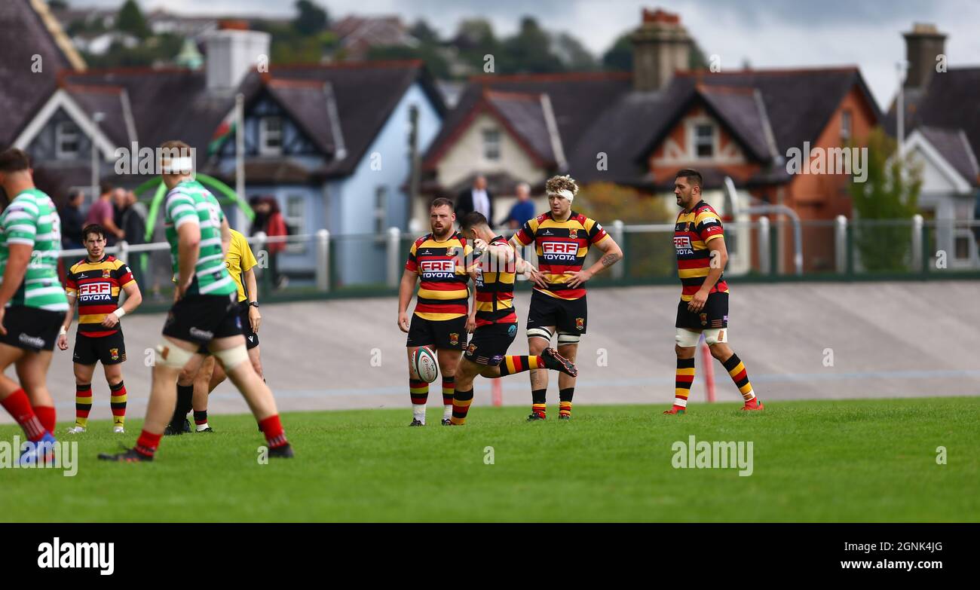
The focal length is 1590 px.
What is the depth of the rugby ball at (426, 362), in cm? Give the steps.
Endpoints: (426, 346), (426, 382)
Real size ≈ 30.8 cm
Size in the image = 382 - 346 = 36 px
Distance = focal length · real size / size in the image = 1590 · 30.8 / 36 = 1360.3 cm
